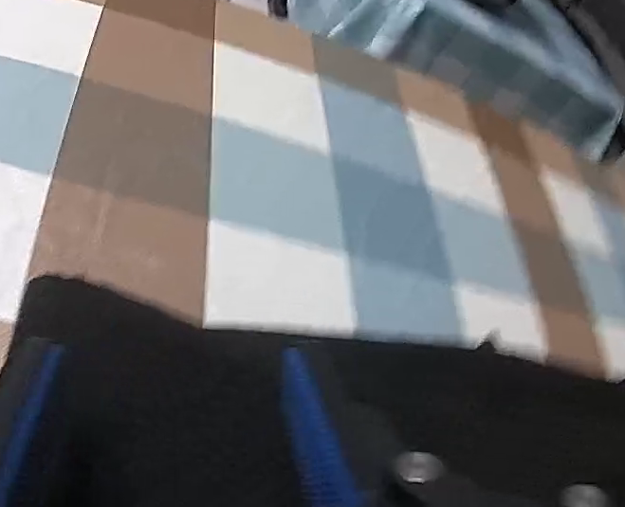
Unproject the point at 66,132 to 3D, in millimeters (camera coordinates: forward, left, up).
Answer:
(254, 115, 57)

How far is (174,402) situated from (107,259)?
74 millimetres

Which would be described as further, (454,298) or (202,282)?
(454,298)

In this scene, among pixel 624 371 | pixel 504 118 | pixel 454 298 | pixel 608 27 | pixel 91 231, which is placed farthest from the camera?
pixel 608 27

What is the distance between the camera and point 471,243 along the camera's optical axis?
0.375 m

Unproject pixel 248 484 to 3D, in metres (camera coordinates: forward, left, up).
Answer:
(0.180, 0.018, -0.076)

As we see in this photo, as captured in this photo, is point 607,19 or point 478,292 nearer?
point 478,292

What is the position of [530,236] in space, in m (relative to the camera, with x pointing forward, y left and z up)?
(0.425, -0.168, 0.010)

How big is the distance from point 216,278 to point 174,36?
6.79 inches

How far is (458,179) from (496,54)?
71.7cm

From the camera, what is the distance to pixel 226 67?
0.345 meters

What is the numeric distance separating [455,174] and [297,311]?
0.658ft

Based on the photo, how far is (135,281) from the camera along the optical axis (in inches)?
9.09

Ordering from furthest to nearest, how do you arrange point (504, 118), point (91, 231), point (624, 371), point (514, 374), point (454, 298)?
point (504, 118), point (624, 371), point (454, 298), point (514, 374), point (91, 231)

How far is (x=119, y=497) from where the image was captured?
0.160 m

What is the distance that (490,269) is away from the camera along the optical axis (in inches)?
14.61

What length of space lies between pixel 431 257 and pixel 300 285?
10.3cm

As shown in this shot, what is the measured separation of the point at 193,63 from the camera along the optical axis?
332 mm

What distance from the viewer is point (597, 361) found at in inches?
15.21

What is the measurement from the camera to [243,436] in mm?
190

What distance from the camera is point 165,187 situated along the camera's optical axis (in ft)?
0.880

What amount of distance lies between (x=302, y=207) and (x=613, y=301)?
11.97 inches

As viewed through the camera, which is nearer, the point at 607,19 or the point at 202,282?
the point at 202,282
